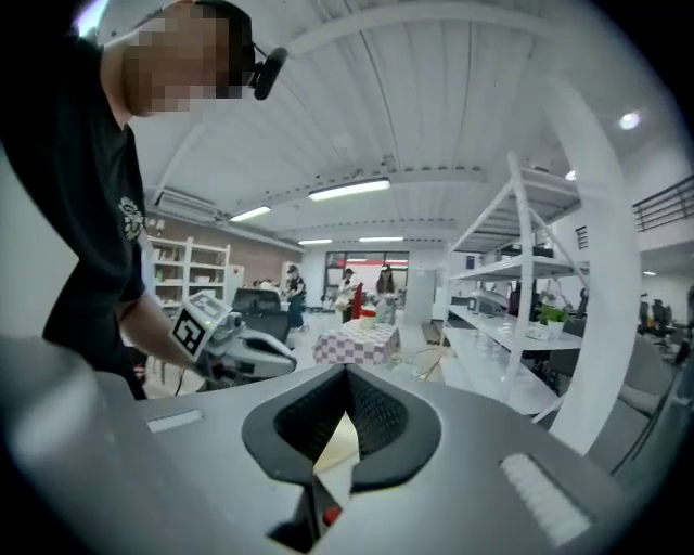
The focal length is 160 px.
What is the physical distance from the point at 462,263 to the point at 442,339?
148.80 inches

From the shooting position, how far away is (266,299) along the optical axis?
1073mm

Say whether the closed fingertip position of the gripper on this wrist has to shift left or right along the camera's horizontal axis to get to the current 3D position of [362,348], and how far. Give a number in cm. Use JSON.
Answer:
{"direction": "right", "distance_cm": 13.9}

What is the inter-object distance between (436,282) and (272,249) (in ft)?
18.98

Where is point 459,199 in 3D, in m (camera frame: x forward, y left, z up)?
(2.529, -2.092, 1.563)

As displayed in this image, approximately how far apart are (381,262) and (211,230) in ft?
16.45

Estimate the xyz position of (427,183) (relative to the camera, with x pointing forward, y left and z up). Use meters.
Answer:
(1.978, -1.137, 1.412)

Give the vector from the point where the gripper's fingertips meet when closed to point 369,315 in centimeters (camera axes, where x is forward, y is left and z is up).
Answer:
(174.8, -25.8, -32.3)

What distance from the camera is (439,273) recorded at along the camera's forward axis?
4.99 meters

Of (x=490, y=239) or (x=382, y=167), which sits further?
(x=382, y=167)

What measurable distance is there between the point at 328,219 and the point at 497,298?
4.02 meters

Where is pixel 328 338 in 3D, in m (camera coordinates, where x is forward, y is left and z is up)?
(1.504, 0.183, -0.525)

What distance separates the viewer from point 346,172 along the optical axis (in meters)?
2.23

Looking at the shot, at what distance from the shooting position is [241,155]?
67.16 inches

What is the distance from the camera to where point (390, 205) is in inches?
125.60

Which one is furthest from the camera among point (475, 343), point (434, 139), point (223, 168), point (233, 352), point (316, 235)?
point (316, 235)

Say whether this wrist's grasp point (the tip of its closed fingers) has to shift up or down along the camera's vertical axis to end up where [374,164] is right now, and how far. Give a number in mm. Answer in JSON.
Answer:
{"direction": "up", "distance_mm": 1720}

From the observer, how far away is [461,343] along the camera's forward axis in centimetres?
172.8

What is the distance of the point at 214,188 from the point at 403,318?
6167 mm

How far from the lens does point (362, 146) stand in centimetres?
166.6

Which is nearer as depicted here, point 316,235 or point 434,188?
point 434,188

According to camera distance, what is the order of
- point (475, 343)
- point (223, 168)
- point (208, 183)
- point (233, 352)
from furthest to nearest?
point (208, 183)
point (223, 168)
point (475, 343)
point (233, 352)

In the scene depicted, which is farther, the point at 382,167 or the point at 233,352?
the point at 382,167

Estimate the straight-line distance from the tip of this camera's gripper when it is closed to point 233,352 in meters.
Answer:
0.19

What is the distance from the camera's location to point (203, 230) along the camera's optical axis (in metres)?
3.38

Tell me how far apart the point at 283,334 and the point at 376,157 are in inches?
91.42

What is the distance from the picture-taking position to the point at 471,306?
153.9cm
